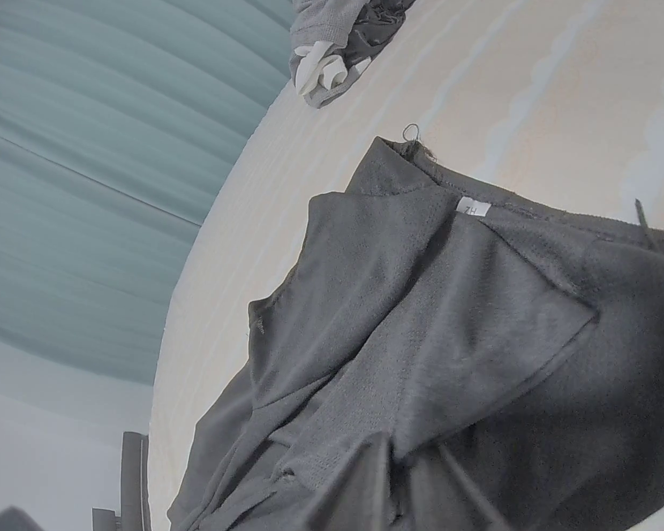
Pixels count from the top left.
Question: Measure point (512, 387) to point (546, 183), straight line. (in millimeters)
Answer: 86 mm

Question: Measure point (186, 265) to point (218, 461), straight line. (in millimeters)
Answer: 1272 mm

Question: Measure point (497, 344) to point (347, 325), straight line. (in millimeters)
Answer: 81 mm

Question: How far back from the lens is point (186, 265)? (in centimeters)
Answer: 133.2 cm

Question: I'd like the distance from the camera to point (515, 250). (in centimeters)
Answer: 8.8 cm

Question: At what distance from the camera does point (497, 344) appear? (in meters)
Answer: 0.077 m

